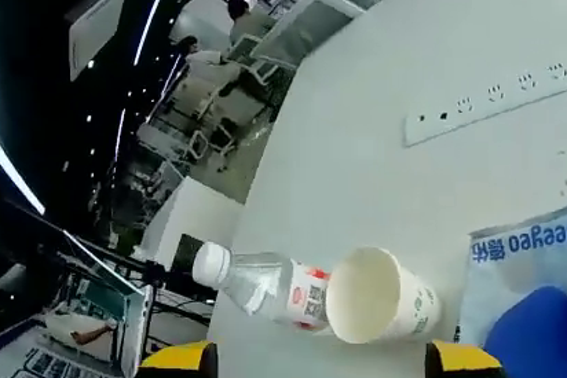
After spinning the image a half circle, would the paper cup at (380, 301) lie right or left of centre?

left

Is it accurate to tell a viewer of this photo that the bottle at (270, 286) sits on the right side of the paper cup at (380, 301)?

no

